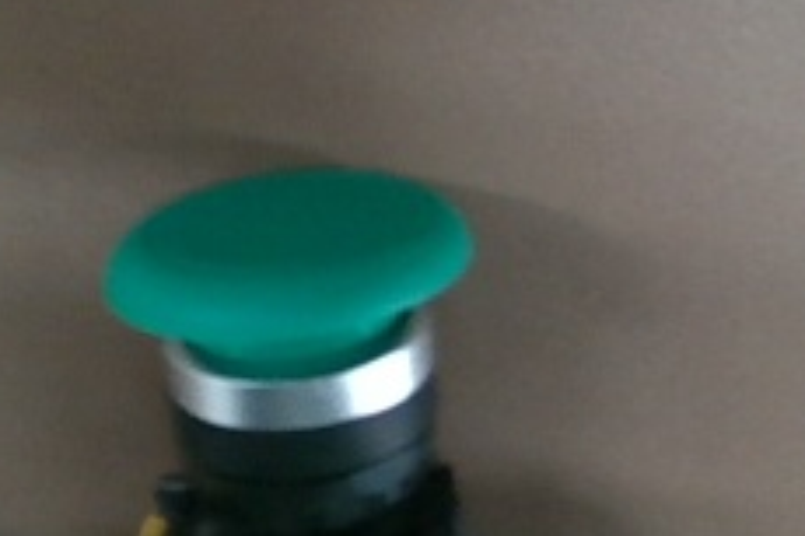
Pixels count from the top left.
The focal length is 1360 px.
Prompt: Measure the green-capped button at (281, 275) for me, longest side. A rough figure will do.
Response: 0.04 m

